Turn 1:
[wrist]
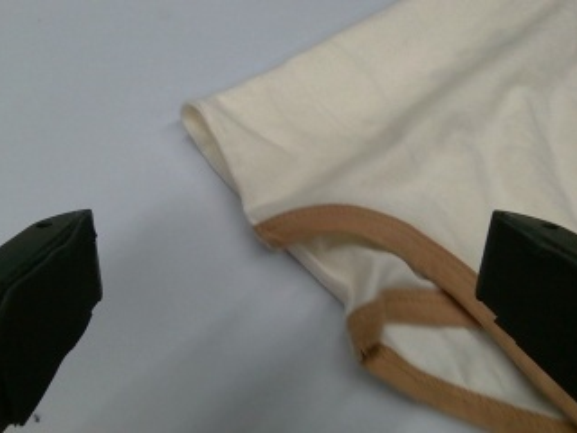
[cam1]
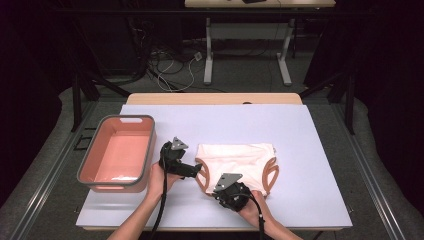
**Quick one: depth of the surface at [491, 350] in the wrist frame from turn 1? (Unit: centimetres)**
14.2

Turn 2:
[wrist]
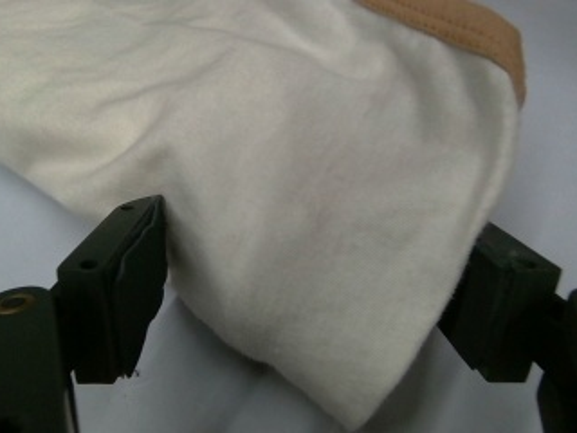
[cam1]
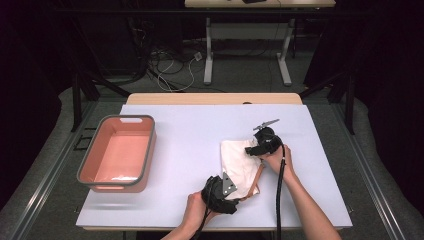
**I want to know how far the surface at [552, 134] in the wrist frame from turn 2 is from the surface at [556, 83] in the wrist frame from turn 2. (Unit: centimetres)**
2.3

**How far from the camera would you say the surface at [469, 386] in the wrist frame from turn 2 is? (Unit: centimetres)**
9.9

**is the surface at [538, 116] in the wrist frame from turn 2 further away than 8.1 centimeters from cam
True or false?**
True

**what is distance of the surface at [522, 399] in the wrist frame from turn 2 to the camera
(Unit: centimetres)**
9.6

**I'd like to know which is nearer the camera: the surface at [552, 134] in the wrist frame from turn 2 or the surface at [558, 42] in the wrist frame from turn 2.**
surface at [552, 134] in the wrist frame from turn 2

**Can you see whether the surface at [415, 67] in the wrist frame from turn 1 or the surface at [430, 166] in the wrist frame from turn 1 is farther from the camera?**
surface at [415, 67] in the wrist frame from turn 1

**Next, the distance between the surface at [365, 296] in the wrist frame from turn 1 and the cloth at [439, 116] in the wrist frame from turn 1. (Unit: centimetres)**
10.1

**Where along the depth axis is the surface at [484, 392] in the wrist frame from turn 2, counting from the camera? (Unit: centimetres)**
9.9

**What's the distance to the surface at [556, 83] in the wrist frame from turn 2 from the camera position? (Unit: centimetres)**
14.2

